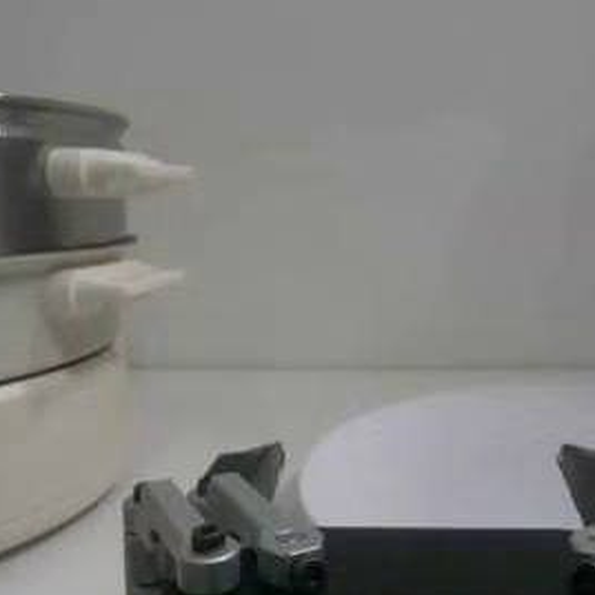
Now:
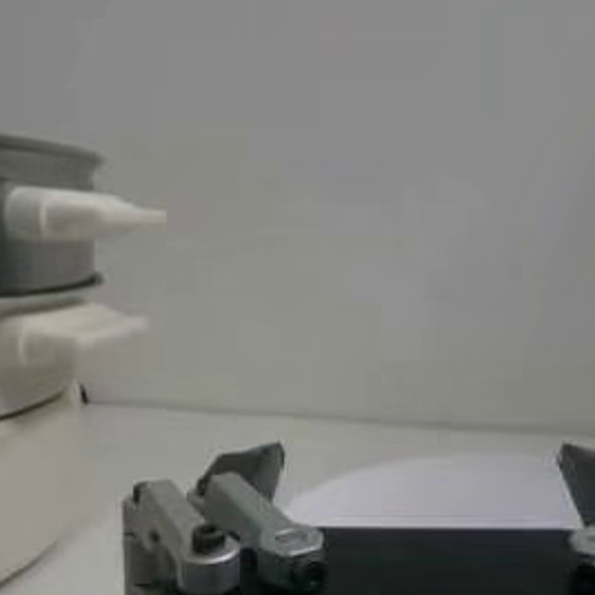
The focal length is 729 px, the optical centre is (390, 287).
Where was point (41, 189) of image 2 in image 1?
[77, 149]
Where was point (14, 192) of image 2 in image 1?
[53, 152]
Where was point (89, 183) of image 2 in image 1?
[120, 143]
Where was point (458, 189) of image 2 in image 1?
[467, 132]
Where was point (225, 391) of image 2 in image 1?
[255, 347]
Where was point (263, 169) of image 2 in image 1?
[274, 128]
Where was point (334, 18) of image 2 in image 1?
out of view
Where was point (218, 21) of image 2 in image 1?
out of view
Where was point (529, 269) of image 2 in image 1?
[542, 206]
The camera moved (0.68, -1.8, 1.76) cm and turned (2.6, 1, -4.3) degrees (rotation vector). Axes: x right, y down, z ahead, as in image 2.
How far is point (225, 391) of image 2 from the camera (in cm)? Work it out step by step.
Same point in image 1: (255, 347)
Lens distortion: small
Without the rotation = (255, 347) rotated by (-2.6, -1, 4.3) degrees = (236, 370)
Disparity in y = 370 - 391 = -21 px
Pixels from centre = 370 - 287 = 83 px
Depth = (focal length * move down - pixels from centre * move ahead) / disparity = (729 * (-1.8) - 83 * 1.76) / (-21) = (-1312.2 - 146.08) / (-21) = -1458.28 / (-21) = 69.4 cm
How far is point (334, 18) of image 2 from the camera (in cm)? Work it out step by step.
Same point in image 1: out of view, so can't triangulate
Depth: about 66.8 cm
